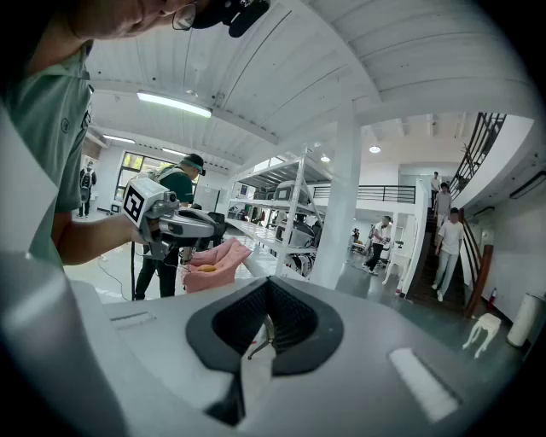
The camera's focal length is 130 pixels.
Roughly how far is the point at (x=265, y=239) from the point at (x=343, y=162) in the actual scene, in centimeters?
119
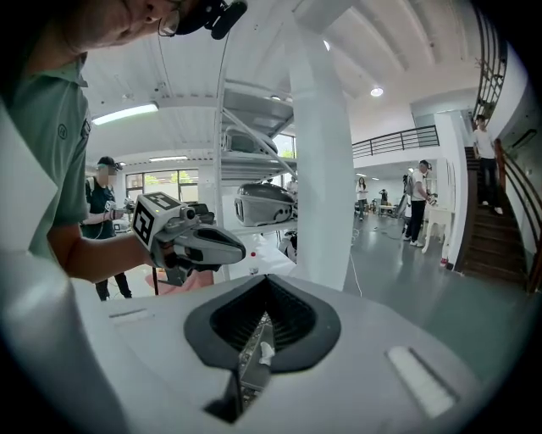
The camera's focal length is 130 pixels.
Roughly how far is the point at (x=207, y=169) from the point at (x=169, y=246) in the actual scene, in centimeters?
583
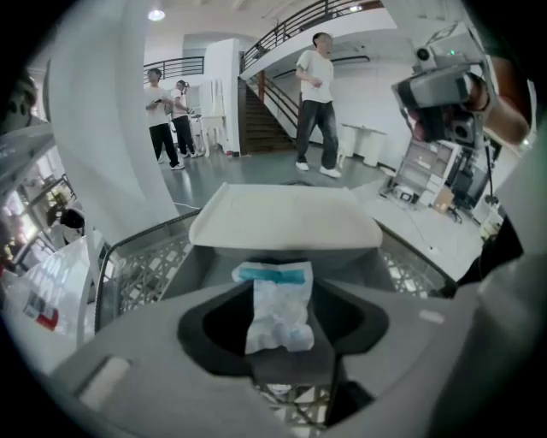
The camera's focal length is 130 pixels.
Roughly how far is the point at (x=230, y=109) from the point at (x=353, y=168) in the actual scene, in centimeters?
229
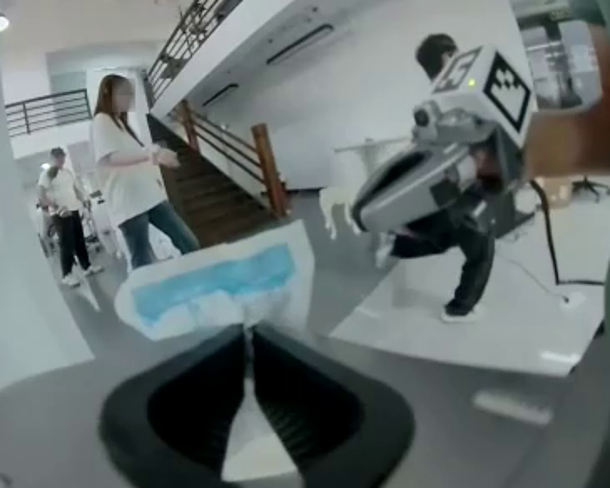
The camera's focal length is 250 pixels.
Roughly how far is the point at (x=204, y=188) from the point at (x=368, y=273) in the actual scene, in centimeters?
267
